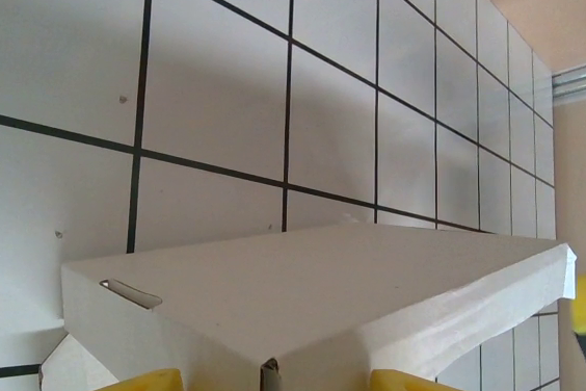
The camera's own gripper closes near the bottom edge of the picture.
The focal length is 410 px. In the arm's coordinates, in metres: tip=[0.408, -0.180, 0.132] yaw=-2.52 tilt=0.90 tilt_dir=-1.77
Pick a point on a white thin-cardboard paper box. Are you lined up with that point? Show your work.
White thin-cardboard paper box: at (275, 324)
Spot straight below the gripper: (274, 388)
Error right in the image ≈ -0.001 m
Error up in the image ≈ 0.014 m
Image right, in the arm's axes = (cos(yaw), sin(yaw)) = (cos(-2.52), sin(-2.52)) = (-0.813, -0.582)
Image up, in the arm's axes = (-sin(yaw), cos(yaw)) = (0.582, -0.813)
Move = error right × image right + error up × image up = -0.001 × (-0.813, -0.582) + 0.014 × (0.582, -0.813) = (0.009, -0.011) m
Goal = tip + move = (0.408, -0.180) + (0.009, -0.011) = (0.417, -0.191) m
Distance to move = √(0.009² + (-0.011)²) = 0.014 m
Lined up (within 0.02 m)? 0.014 < 0.02, so yes
